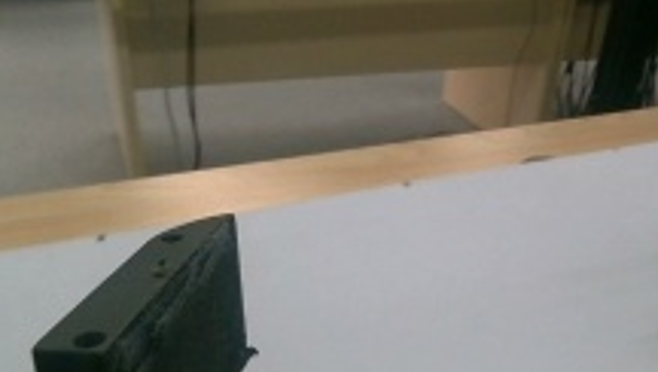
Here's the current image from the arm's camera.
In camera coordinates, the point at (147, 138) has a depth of 178.1 centimeters.
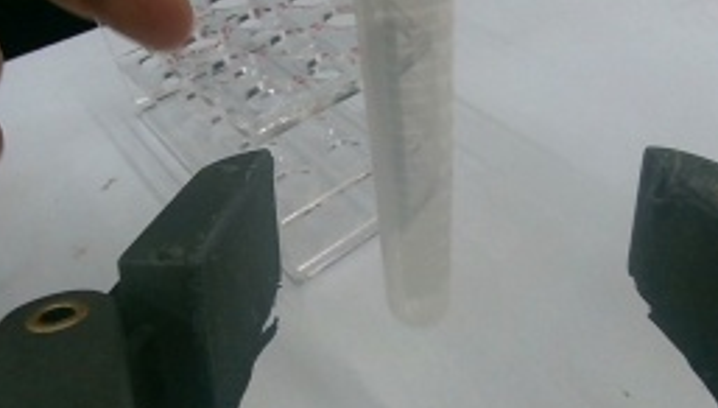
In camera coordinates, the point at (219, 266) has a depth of 7.7 centimeters.
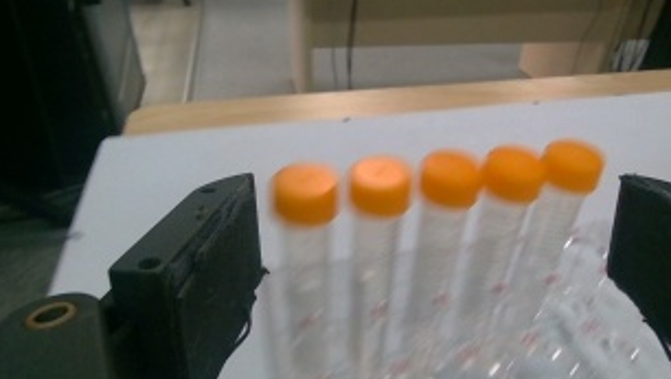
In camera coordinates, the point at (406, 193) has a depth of 14.8 centimeters.
